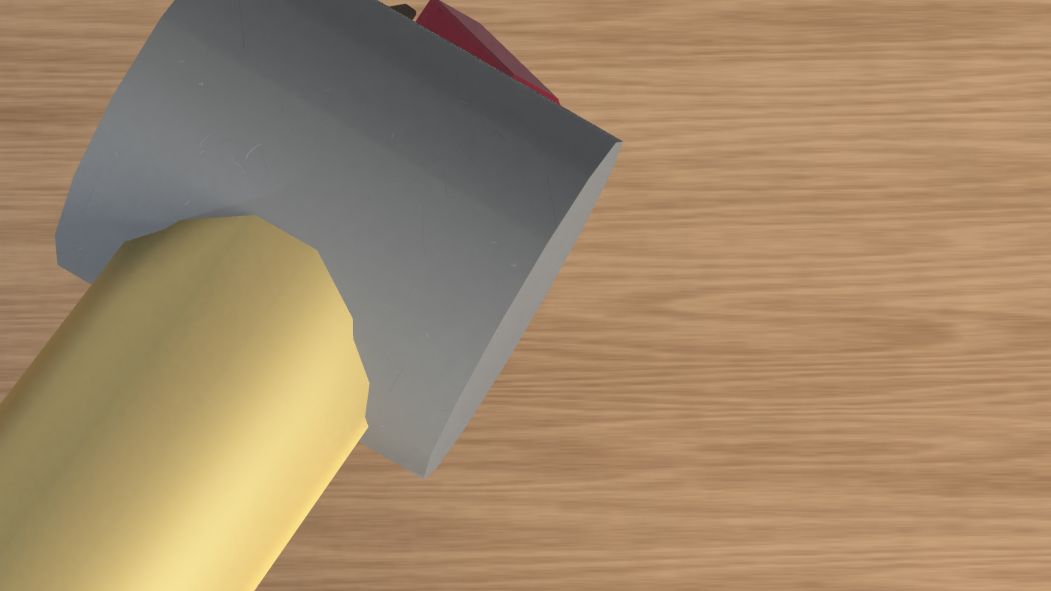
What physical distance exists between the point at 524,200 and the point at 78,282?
1396 mm

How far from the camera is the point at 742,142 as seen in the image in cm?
201.5

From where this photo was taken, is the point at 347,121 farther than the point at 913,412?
No

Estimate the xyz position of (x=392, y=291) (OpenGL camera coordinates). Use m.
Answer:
(-0.027, 0.001, -0.632)

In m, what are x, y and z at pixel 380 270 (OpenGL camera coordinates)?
(-0.030, 0.005, -0.632)

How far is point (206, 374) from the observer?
61.9 centimetres

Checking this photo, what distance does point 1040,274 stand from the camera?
2.004 metres

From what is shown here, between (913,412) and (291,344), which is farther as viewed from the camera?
(913,412)

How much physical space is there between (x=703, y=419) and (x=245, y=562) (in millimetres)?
1377

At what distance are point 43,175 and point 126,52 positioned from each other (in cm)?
9.8

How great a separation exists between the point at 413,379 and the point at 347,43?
72 mm

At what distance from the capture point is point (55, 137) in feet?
6.605

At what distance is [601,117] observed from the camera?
201.7cm

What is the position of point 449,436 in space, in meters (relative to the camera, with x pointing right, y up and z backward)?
(-0.017, -0.031, -0.670)

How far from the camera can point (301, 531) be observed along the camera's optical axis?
1.978 metres

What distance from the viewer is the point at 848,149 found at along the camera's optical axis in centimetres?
201.5

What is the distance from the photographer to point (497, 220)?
0.632m

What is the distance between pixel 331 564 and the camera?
197.5 centimetres

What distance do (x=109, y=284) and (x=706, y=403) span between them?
137.1 centimetres

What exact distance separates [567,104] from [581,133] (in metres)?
1.367
